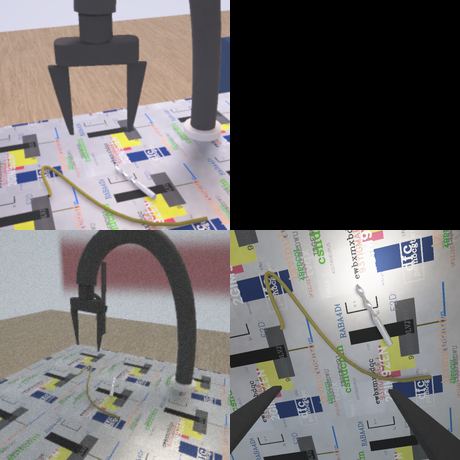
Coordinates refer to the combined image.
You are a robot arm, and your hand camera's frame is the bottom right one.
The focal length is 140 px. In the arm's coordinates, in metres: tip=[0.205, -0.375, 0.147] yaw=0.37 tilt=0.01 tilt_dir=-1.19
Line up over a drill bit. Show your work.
Drill bit: at (374, 316)
Where the gripper would land: (338, 347)
Gap right in the picture ≈ 0.062 m
Gap up in the picture ≈ 0.058 m
Picture right, in the arm's axes = (cos(yaw), sin(yaw)) = (cos(0.37), sin(0.37)) = (0.932, 0.362)
Picture up, in the arm's axes = (-sin(yaw), cos(yaw)) = (-0.362, 0.932)
Move = gap right × picture right + gap up × picture up = 0.062 × (0.932, 0.362) + 0.058 × (-0.362, 0.932) = (0.037, 0.077) m
New position = tip + move = (0.205, -0.375) + (0.037, 0.077) = (0.242, -0.298) m
Distance to move = √(0.037² + 0.077²) = 0.085 m
Lined up already (within 0.02 m)? 0.085 ≥ 0.02, so no
